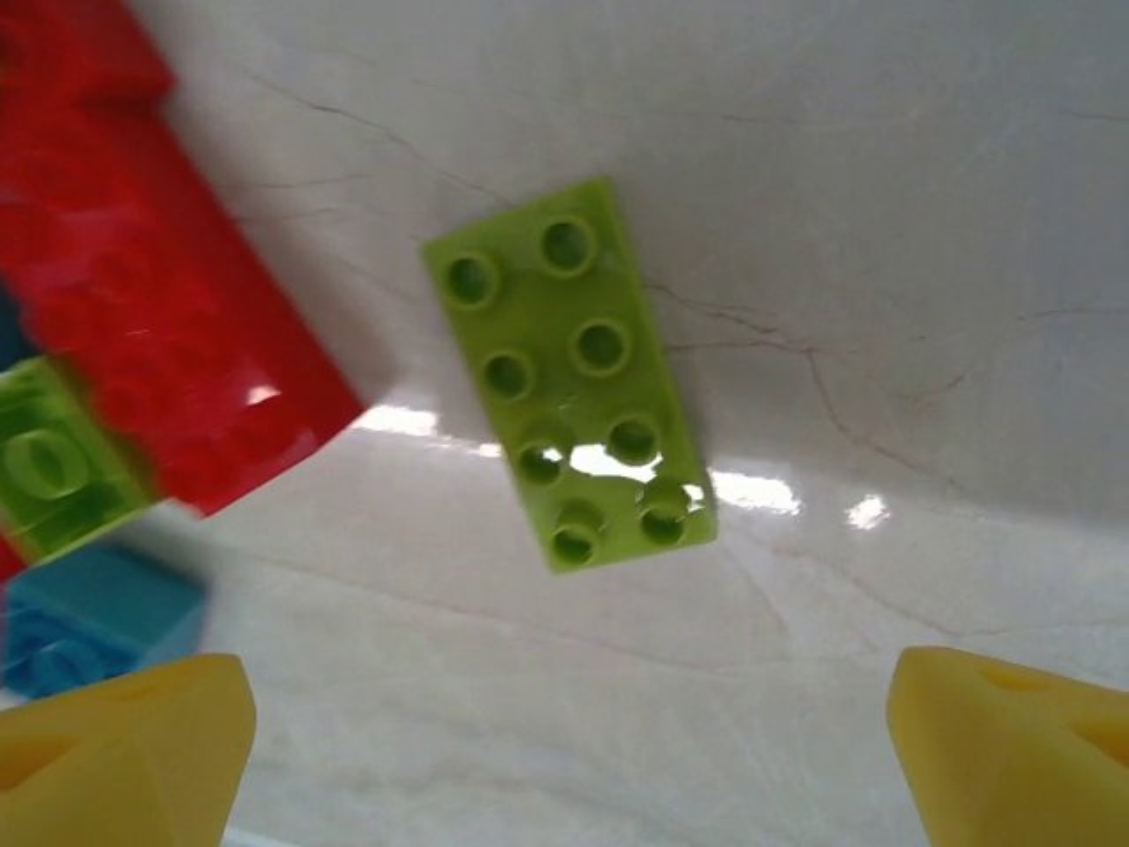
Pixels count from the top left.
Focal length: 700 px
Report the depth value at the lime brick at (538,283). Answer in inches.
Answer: It's about 4.3 inches away.
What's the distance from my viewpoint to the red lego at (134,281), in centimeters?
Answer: 11.1 centimeters, roughly.
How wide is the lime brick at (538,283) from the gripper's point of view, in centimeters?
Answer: Somewhere near 3.1 centimeters.
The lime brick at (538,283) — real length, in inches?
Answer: around 2.4 inches
